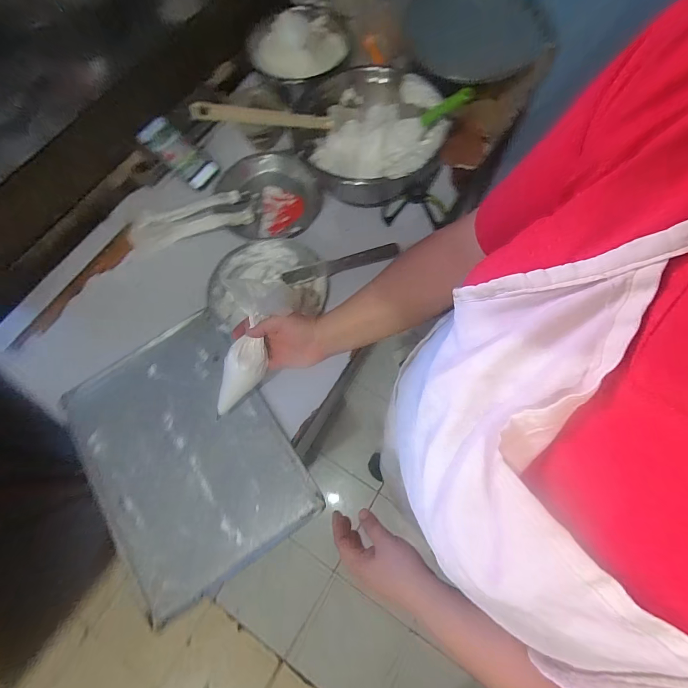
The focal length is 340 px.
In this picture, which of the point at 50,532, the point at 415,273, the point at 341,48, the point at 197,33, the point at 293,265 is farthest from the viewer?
the point at 50,532

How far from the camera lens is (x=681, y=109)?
16.0 centimetres

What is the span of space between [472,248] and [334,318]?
19.8 centimetres

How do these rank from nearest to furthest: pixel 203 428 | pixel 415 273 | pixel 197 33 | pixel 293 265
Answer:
pixel 415 273 → pixel 203 428 → pixel 293 265 → pixel 197 33

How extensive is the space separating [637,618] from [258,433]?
578mm

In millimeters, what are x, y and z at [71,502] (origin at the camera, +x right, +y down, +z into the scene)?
(-871, 508, 1099)

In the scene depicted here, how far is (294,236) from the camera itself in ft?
2.475

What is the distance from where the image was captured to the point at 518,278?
217 mm

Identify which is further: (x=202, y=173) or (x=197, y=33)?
(x=197, y=33)

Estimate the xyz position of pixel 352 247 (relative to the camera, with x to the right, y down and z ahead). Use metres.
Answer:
(0.020, -0.219, 0.775)

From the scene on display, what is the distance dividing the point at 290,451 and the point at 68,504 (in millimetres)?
961

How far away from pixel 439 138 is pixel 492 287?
572 millimetres

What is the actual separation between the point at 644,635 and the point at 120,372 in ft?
2.559

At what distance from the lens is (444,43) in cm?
94.9

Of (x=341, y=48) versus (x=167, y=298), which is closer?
(x=167, y=298)

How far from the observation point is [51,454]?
1.051 meters

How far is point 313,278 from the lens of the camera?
706mm

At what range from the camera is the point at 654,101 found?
6.82 inches

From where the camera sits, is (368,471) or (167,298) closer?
(167,298)

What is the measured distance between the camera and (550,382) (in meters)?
0.190

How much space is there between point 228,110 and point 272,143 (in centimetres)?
31.9

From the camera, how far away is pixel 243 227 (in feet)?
2.569

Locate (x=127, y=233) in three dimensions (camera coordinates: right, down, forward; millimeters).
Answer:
(-500, -254, 792)
